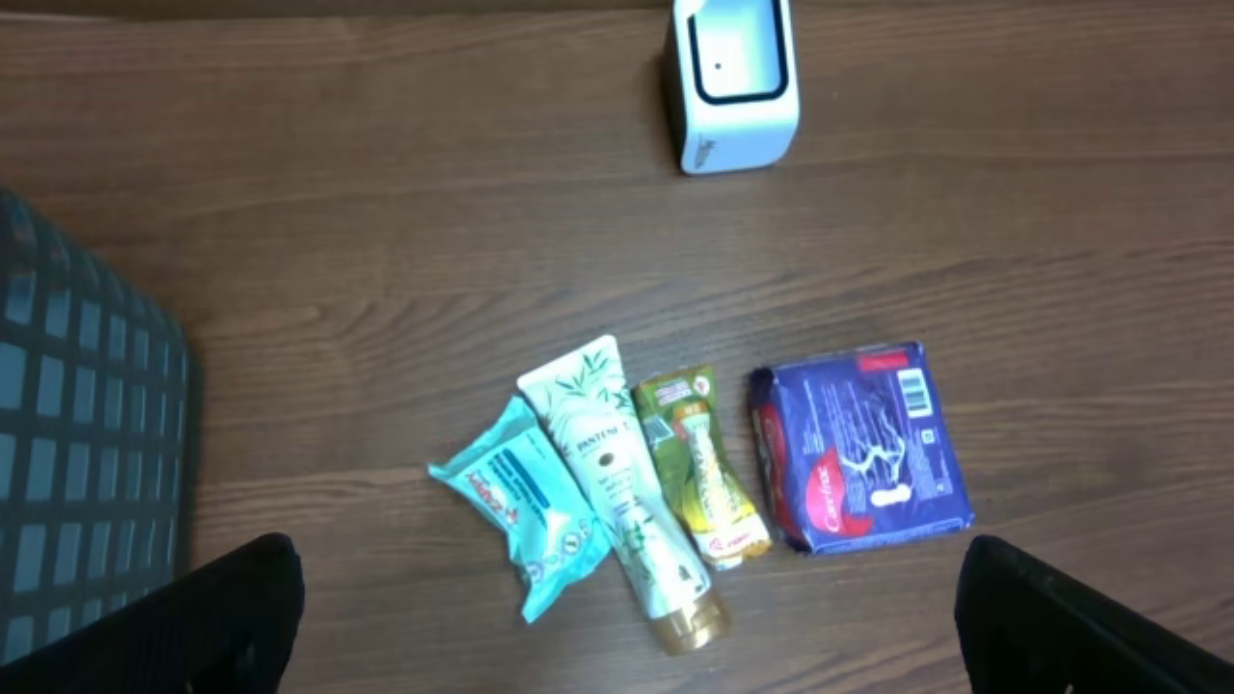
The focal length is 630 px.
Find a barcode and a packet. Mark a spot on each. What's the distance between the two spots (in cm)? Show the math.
Barcode: at (918, 405), depth ~ 42.7 cm
Packet: at (508, 473), depth ~ 41.8 cm
Offset in the image plane ~ 28.2 cm
Depth offset = 42.7 - 41.8 = 0.9 cm
Total distance = sqrt(offset in the image plane**2 + depth offset**2) = sqrt(28.2**2 + 0.9**2) = 28.2 cm
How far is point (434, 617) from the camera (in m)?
0.42
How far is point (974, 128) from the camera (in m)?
0.55
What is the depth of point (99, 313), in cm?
31.2
